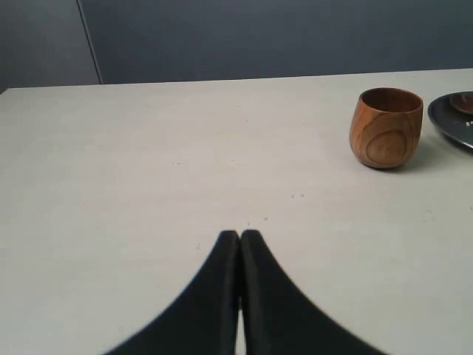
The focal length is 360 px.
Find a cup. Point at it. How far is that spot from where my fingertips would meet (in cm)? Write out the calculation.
Where the fingertips would meet: at (240, 258), depth ≈ 12.0 cm
Cup: at (386, 128), depth ≈ 38.7 cm
Ahead = object depth - fingertip depth = 38.7 - 12.0 = 26.7 cm
Right of the fingertips ≈ 15.8 cm
Down from the fingertips ≈ -6.7 cm
Distance = √(ahead² + right² + down²) = √(26.7² + 15.8² + (-6.7)²) = 31.7 cm
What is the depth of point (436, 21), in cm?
82.3
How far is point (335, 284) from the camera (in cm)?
30.1
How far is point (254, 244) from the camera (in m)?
0.103
